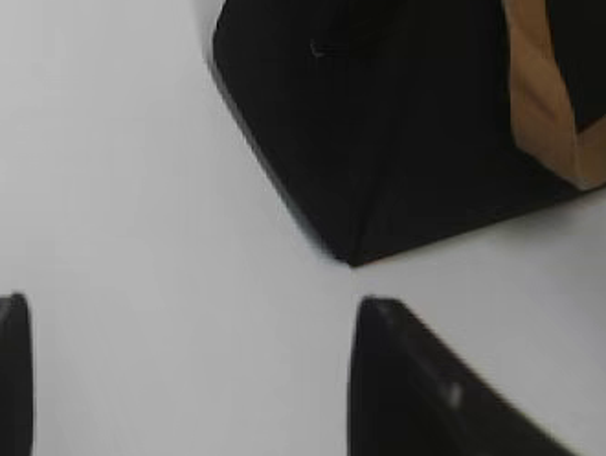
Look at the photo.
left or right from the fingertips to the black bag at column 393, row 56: right
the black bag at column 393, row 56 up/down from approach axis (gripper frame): down 23 millimetres
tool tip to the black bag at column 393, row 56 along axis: 224 millimetres
